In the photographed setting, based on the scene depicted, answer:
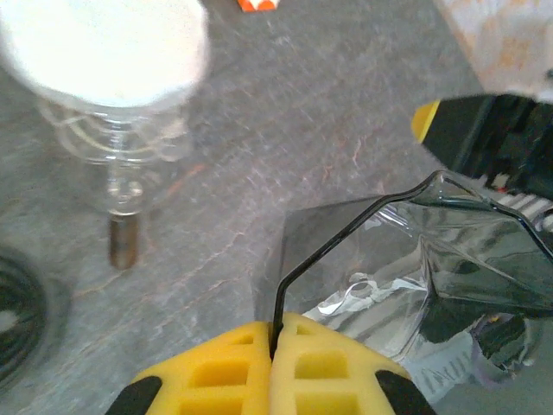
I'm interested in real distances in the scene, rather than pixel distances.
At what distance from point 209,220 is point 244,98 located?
16.2 centimetres

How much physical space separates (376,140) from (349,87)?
0.086 metres

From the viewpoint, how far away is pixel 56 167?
0.322m

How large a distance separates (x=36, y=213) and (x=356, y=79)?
430 millimetres

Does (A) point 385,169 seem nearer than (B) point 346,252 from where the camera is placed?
No

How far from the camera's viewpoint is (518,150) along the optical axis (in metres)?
0.224

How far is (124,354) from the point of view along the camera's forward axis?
29.9cm

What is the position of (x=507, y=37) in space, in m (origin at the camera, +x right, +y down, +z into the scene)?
(0.416, -0.302, 0.595)

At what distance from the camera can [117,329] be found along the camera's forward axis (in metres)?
0.303

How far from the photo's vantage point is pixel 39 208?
0.308 meters

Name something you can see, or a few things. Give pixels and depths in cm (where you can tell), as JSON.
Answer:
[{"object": "clear ribbed glass dripper", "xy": [117, 151]}, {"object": "short brown stub", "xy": [123, 243], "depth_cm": 26.3}, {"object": "smoky see-through vessel", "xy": [420, 260]}]

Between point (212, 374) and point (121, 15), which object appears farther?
point (121, 15)

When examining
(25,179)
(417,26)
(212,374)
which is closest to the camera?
(212,374)

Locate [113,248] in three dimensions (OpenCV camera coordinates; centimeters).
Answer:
(-12.5, 3.2, 26.7)

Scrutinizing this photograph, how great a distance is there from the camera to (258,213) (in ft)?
1.251

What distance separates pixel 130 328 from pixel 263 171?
8.44 inches

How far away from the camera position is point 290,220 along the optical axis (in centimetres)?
39.3

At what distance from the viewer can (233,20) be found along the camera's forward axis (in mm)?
447
